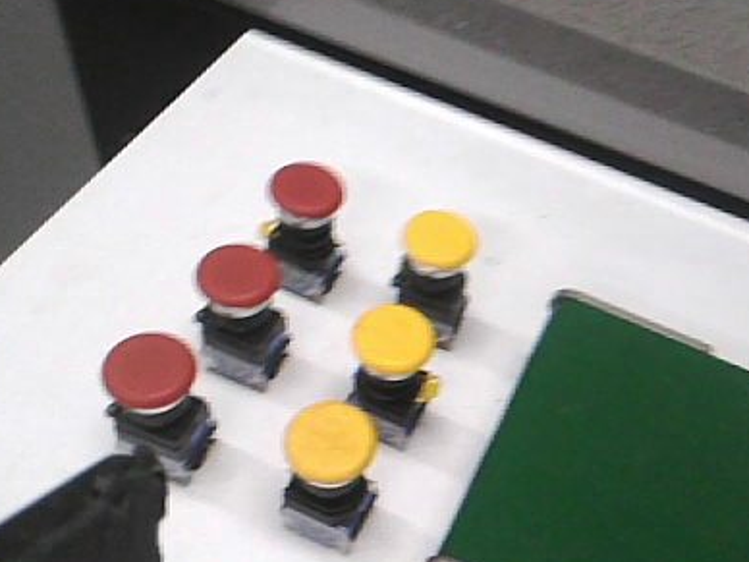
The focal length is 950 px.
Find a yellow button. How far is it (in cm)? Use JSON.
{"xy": [331, 437], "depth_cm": 39.6}
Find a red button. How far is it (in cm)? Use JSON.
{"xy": [149, 365], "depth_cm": 40.1}
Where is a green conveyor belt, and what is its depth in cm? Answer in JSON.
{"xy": [643, 495], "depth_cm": 40.9}
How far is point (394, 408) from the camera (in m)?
0.46
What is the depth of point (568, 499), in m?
0.40
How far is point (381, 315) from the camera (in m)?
0.44
